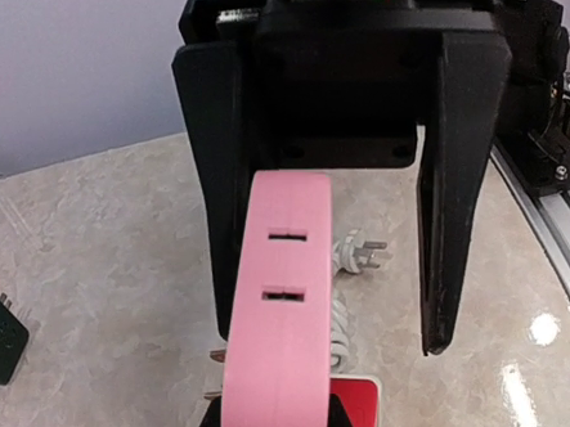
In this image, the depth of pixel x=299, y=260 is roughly 7.9 cm.
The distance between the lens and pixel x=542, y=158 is 36.4 cm.
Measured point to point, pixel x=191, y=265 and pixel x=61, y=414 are 16.8 cm apart.
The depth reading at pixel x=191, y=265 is 38.6 cm.
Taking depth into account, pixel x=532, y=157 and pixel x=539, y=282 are 13.1 cm apart.
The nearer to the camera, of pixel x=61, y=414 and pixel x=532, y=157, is pixel x=61, y=414.
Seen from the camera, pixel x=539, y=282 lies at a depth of 29.4 cm.
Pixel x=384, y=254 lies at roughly 35.1 cm from the camera.
